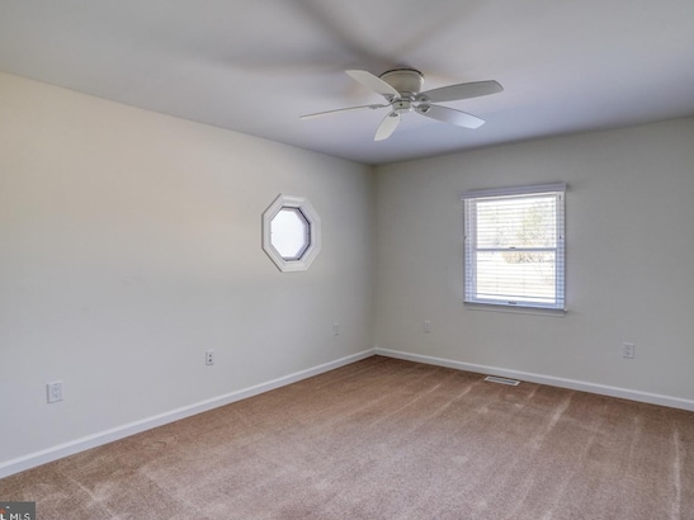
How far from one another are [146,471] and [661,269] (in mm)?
4042

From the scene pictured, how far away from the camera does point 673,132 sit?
11.1ft

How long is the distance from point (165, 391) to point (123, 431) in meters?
0.38

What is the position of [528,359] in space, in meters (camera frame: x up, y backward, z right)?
(-0.98, -4.14, 1.78)

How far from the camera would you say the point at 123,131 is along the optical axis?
3011 mm

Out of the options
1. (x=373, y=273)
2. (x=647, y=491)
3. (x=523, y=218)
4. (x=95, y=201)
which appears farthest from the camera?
(x=373, y=273)

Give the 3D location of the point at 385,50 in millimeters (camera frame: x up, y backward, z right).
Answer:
(1077, -2181, 197)

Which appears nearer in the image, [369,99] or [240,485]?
[240,485]

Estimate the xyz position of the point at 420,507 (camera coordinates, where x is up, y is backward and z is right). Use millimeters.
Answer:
(-1251, -2142, 373)

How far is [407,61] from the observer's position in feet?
7.59

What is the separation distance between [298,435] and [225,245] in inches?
65.4

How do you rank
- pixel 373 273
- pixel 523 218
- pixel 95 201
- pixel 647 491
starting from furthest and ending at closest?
pixel 373 273
pixel 523 218
pixel 95 201
pixel 647 491

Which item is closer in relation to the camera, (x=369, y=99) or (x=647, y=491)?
(x=647, y=491)

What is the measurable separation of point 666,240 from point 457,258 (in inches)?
72.1

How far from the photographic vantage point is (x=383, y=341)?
17.2ft

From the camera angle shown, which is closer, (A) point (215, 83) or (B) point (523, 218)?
(A) point (215, 83)

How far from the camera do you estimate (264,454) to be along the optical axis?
8.90 ft

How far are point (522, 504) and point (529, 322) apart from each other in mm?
2256

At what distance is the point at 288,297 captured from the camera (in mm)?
4214

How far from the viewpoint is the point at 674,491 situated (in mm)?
2237

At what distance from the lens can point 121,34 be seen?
6.73 ft

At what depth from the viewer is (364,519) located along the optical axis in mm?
2053

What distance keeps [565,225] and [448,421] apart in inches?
83.0
